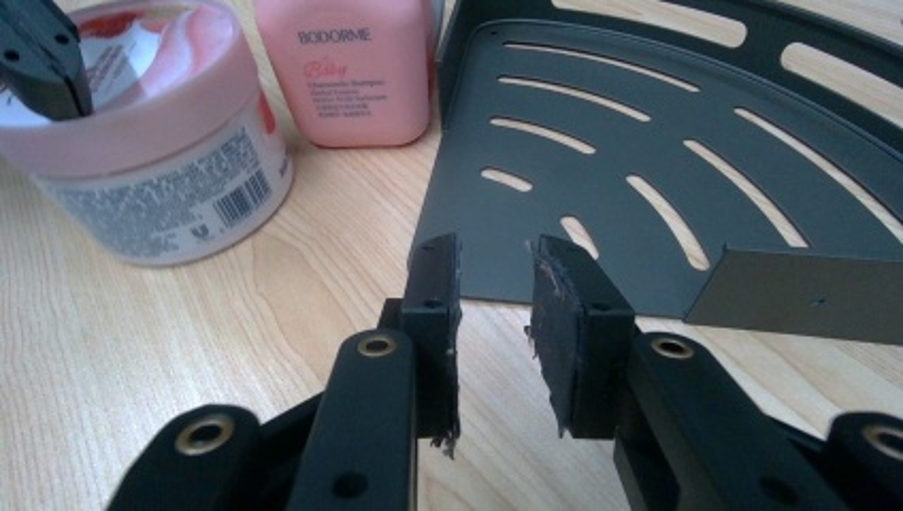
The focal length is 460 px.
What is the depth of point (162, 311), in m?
0.18
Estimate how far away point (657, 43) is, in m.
0.28
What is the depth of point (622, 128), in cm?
23.0
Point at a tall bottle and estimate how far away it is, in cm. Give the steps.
Position in the image: (346, 45)
Edge pixels: (275, 73), (427, 73)
Span in the image = 427 - 275 = 152 px
Actual span ≈ 6.5 cm
Depth = focal length * actual span / span in the image = 460 * 6.5 / 152 = 19.7 cm
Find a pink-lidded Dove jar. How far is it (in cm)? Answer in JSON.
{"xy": [165, 169], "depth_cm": 15.8}
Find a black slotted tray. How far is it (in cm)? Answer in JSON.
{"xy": [818, 290], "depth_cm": 13.6}
